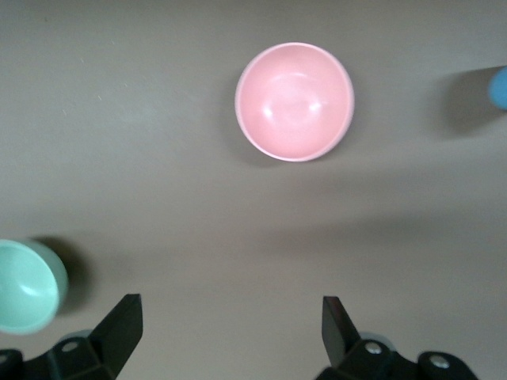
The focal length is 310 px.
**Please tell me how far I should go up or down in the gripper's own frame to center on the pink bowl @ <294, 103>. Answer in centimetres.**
You'd move 15 cm up.

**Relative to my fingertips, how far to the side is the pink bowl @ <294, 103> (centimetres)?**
It's 6 cm to the right.

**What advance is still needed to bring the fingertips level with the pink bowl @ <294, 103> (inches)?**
Around 10 in to go.

